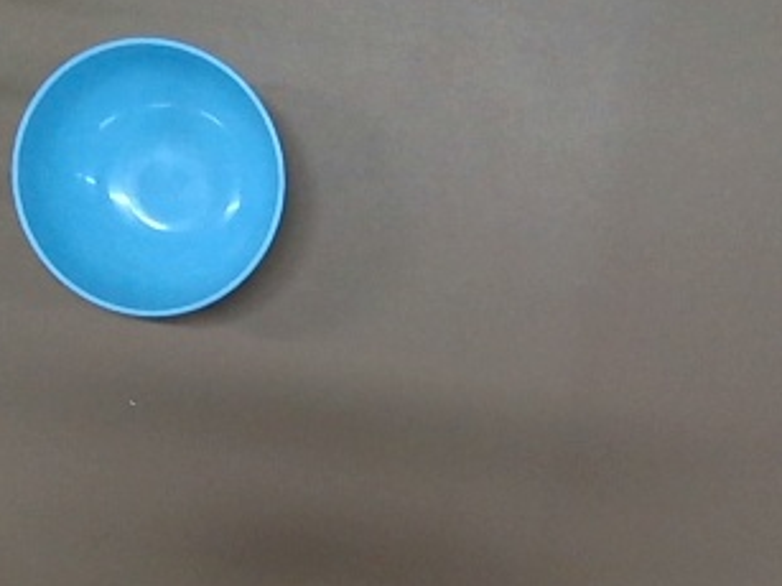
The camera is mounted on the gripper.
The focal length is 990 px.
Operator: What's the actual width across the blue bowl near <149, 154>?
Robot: Approximately 13.4 cm.
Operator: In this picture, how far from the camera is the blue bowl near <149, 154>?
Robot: Depth: 51.7 cm.
